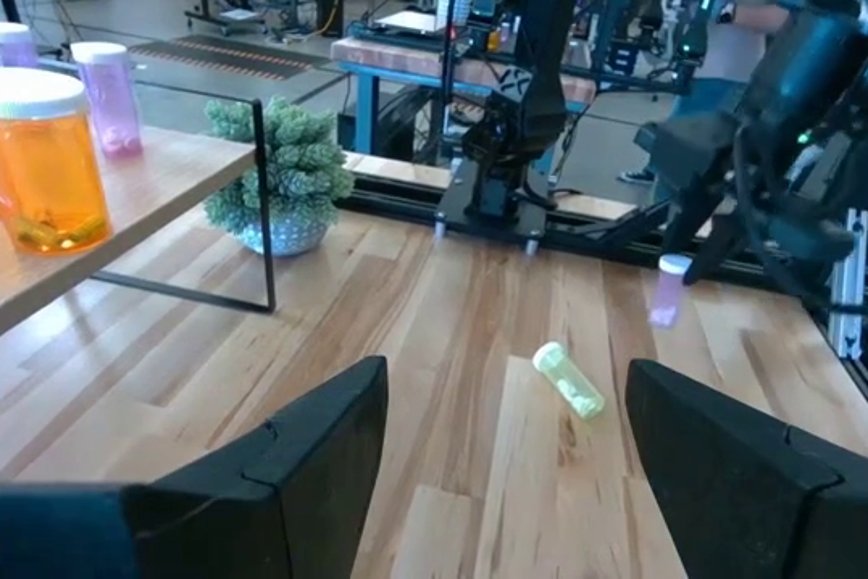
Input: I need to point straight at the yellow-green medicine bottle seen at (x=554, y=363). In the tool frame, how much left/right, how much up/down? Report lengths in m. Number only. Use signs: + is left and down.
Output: (-0.056, +0.140)
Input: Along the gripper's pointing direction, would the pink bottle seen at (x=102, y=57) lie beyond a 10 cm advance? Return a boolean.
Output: true
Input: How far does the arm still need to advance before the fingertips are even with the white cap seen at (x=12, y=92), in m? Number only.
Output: 0.121
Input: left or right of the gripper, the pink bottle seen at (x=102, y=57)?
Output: left
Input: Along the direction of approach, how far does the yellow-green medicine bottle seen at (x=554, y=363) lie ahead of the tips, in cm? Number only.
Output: 27.8
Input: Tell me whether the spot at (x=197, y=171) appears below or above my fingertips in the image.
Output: above
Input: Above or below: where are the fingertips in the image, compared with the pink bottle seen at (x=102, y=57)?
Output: below
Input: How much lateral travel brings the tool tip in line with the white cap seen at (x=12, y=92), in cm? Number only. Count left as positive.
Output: +19.0
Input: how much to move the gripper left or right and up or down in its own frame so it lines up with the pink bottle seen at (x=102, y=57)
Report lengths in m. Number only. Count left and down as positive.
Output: (+0.223, -0.082)
